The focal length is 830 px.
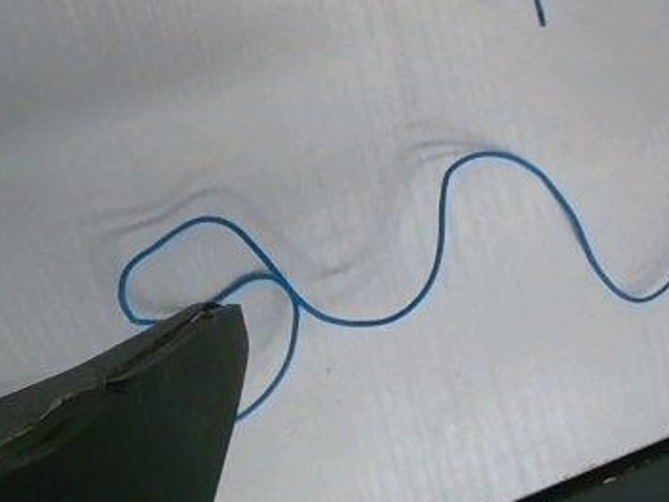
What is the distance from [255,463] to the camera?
29.0cm

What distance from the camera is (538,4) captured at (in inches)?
9.89

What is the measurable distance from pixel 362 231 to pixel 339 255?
0.035 ft

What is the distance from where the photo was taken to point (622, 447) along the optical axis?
32.0 cm

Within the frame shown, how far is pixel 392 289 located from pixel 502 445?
0.266ft

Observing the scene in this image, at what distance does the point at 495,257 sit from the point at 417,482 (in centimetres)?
9.0

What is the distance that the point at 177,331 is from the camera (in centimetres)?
12.9

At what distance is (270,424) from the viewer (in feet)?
0.937

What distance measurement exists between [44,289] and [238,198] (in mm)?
60

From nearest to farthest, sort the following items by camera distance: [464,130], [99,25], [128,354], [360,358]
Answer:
[128,354] < [99,25] < [464,130] < [360,358]

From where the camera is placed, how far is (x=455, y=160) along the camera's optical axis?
0.868 ft

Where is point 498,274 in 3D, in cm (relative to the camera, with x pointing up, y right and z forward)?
(-0.8, 5.7, 28.2)

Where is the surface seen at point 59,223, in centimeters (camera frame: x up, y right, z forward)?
(0.8, -7.6, 25.0)

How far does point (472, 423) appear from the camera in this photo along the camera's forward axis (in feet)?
0.990

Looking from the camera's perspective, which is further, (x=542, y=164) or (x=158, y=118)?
(x=542, y=164)

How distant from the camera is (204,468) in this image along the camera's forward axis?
0.135 m

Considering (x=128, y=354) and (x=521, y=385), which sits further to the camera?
(x=521, y=385)

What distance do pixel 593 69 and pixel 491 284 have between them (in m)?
0.081

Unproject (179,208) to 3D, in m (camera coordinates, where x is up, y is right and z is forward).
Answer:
(0.013, -0.045, 0.255)

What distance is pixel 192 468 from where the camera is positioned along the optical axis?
0.428ft

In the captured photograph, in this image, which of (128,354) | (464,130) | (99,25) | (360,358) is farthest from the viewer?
(360,358)

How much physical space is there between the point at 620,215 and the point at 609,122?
0.035m

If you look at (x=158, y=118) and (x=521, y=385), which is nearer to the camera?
(x=158, y=118)
